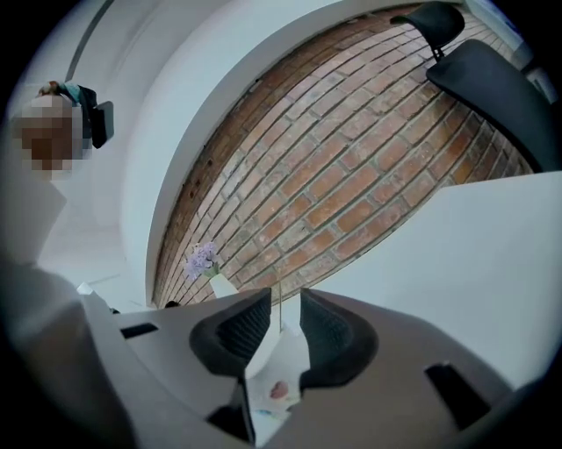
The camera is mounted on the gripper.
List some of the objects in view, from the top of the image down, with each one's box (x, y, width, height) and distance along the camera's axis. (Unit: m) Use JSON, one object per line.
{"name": "purple flower", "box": [184, 242, 34, 39], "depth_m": 0.358}
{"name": "white vase", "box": [210, 274, 28, 24], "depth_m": 0.379}

